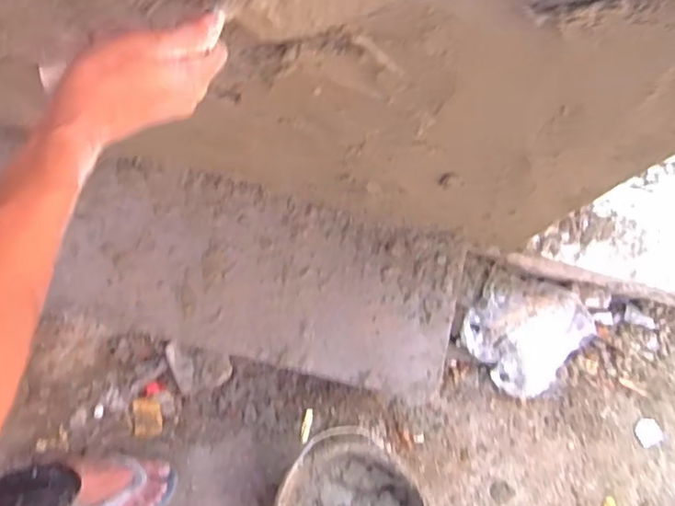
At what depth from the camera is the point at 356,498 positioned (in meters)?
1.062

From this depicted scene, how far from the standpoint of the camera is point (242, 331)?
1.099 meters

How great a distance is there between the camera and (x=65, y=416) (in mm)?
1198

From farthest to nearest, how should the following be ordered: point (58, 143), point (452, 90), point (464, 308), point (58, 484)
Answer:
1. point (464, 308)
2. point (58, 484)
3. point (452, 90)
4. point (58, 143)

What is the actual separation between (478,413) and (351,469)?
308 mm

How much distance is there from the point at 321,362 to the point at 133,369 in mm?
377

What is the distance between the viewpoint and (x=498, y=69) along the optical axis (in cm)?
55.2

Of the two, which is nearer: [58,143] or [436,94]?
[58,143]

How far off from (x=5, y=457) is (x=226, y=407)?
41.8 centimetres

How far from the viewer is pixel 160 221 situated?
112.2cm

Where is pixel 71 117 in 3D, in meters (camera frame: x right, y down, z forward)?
(-0.175, -0.089, 0.412)

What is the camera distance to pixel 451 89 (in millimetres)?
613

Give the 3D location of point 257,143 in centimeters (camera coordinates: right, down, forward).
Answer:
(-11.4, -15.7, 89.7)

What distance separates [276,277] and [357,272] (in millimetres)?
146

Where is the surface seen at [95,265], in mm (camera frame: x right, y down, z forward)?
(-429, 22, 1108)

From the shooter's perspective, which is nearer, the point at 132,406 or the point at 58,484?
the point at 58,484

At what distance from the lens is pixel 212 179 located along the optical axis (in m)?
1.122

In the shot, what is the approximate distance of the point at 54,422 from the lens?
1.188 meters

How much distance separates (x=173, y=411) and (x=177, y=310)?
0.770 feet

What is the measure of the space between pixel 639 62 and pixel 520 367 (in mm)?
818

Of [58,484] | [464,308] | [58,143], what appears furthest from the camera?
[464,308]

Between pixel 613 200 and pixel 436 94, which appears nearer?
pixel 436 94

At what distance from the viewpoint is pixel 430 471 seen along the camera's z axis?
119.5 cm
